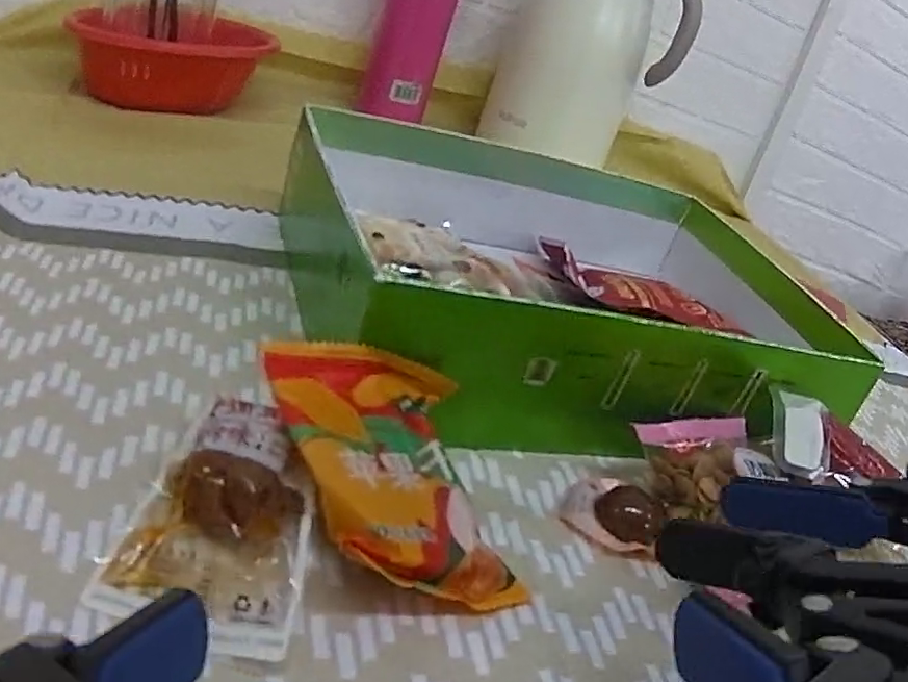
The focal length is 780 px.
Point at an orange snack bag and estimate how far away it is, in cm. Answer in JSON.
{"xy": [396, 510], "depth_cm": 23.0}
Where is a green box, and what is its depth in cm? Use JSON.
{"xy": [546, 374], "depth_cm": 29.4}
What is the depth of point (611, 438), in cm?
32.8
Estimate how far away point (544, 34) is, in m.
0.648
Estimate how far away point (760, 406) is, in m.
0.344
